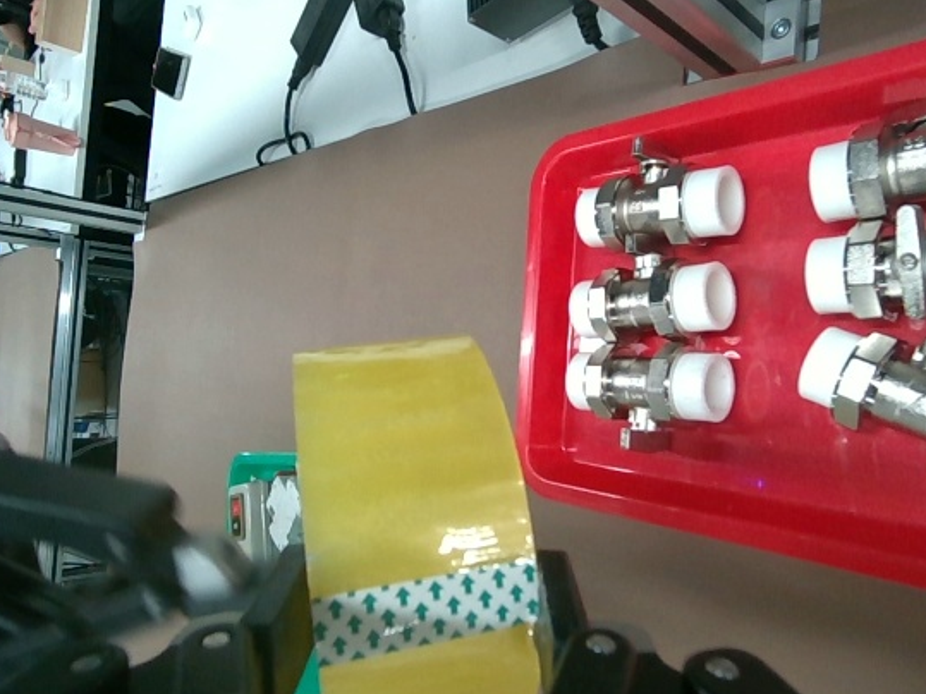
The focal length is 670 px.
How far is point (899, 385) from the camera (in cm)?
30.8
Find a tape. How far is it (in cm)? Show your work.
Location: (420, 521)
Edges: (306, 557), (531, 527)
Apparent span = sqrt((531 - 306)**2 + (557 - 527)**2) = 227 px
True span ~ 4.6 cm
Depth = focal length * true span / apparent span = 670 * 4.6 / 227 = 13.6 cm
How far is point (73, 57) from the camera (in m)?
1.837
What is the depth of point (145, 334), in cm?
120.4
